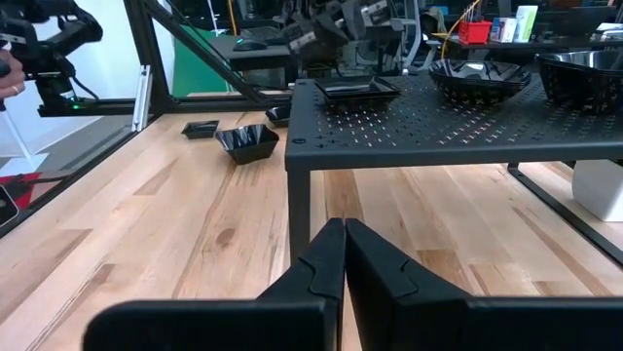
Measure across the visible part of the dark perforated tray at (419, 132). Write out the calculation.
Actual size: about 23.1 cm
Edge pixels: (290, 125), (583, 114)
Size in the image = sqrt((583 - 290)^2 + (125 - 114)^2) = 293 px
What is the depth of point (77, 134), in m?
0.598
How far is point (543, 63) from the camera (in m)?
0.274
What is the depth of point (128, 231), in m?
0.345
